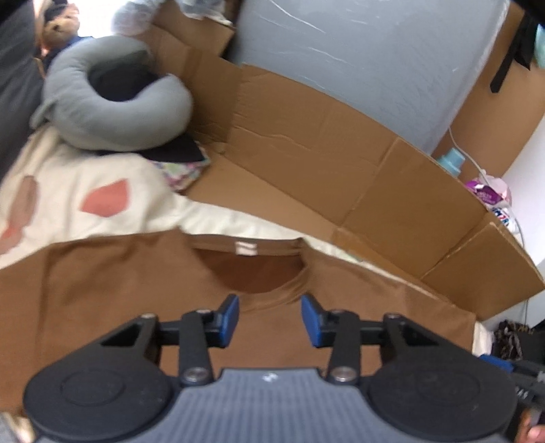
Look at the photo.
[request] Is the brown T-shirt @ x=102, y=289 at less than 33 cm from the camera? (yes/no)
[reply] Yes.
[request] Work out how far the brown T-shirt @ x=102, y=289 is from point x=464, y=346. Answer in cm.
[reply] About 62.4 cm.
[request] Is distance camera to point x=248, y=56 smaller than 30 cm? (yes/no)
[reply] No.
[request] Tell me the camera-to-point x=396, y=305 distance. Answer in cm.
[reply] About 37.9 cm.
